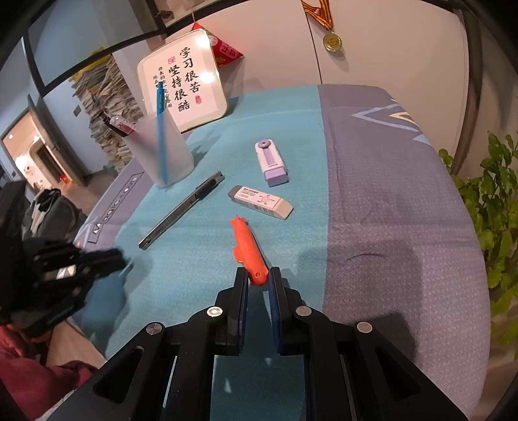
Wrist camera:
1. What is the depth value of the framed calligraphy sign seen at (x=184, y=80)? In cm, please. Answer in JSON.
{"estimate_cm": 33.5}
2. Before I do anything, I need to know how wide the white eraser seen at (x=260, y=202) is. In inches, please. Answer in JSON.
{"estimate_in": 0.7}
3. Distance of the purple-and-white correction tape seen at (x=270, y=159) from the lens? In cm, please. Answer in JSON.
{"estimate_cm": 20.5}
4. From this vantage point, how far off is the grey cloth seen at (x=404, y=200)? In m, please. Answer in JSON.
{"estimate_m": 0.142}
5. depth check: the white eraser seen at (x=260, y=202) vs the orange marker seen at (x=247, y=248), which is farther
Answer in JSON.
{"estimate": "white eraser"}
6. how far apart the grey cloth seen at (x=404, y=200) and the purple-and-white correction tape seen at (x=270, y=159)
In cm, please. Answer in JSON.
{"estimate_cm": 14.1}
